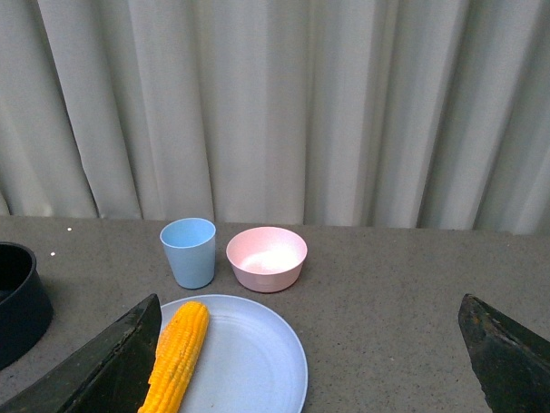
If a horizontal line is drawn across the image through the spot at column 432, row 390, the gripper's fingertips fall above it.
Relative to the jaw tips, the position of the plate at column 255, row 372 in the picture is lower.
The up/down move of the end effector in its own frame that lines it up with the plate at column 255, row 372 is 275 mm down.
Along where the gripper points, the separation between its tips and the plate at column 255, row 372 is 187 mm.
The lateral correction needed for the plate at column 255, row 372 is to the left.
